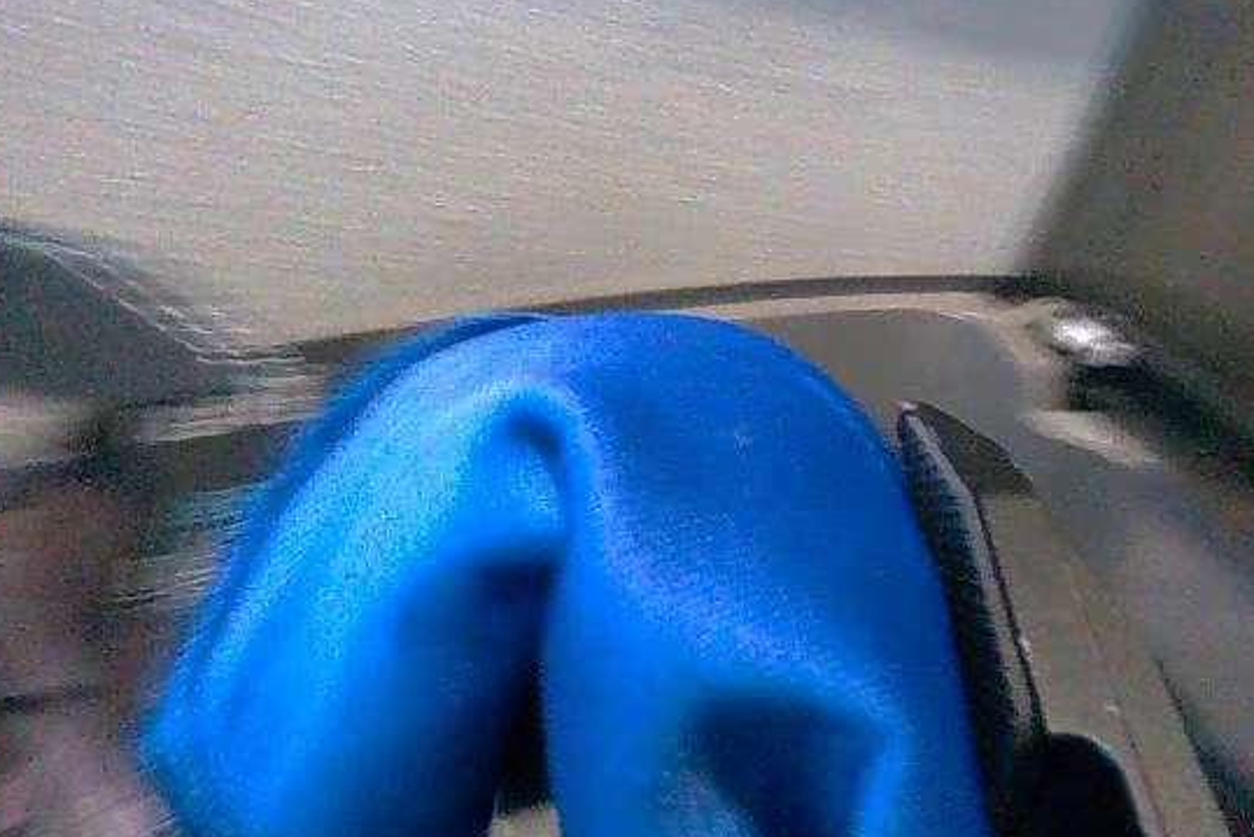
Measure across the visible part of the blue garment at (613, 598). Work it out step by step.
Physical size ≈ 5.9 cm
Endpoints: (203, 598), (942, 598)
Size in pixels = 942 − 203 = 739 px
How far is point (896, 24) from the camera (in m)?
0.503
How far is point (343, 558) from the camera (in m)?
0.068
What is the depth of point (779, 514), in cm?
6.9
